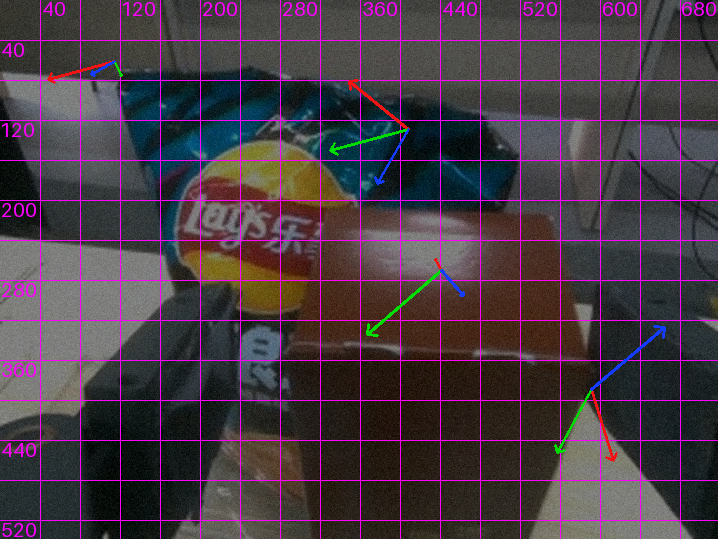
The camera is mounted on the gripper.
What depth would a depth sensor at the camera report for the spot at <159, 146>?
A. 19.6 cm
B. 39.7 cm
A
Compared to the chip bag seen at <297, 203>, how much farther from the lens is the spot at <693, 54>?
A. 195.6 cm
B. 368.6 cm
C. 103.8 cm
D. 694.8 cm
C
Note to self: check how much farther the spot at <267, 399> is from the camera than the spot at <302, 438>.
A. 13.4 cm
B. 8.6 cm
B
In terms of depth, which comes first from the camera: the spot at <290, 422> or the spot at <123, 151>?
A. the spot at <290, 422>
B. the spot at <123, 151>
A
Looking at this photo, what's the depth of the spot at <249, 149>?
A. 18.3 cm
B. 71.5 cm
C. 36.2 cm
A
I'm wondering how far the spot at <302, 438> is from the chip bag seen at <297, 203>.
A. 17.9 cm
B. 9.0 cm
B
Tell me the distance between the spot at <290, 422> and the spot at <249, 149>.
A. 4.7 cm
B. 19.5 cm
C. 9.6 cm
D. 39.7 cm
C
